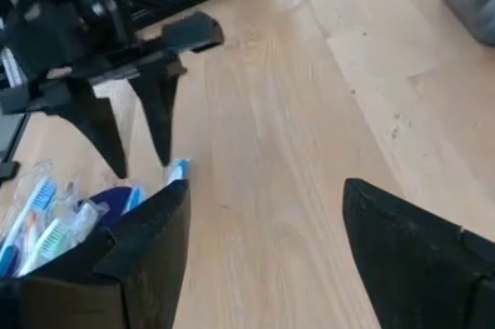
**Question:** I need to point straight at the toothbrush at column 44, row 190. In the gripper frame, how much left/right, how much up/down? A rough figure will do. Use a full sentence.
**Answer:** To center the toothbrush at column 44, row 190 on the tool axis, the gripper moves 7 in left and 5 in down.

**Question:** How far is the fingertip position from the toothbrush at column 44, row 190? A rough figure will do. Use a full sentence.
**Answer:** The separation between the fingertips and the toothbrush at column 44, row 190 measures 12 in.

